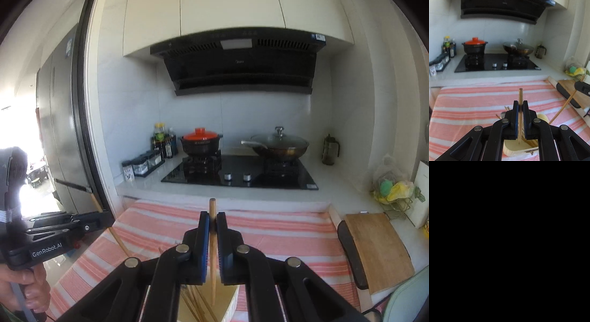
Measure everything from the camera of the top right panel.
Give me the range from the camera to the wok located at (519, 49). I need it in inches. 27.8 in
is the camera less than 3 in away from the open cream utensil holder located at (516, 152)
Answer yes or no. no
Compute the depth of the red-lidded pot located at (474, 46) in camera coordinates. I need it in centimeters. 65.1 cm
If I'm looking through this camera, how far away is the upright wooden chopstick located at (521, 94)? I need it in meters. 0.130 m
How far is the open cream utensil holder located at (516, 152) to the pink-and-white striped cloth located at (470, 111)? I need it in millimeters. 300 mm
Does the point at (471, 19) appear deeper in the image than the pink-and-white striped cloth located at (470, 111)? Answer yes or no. yes
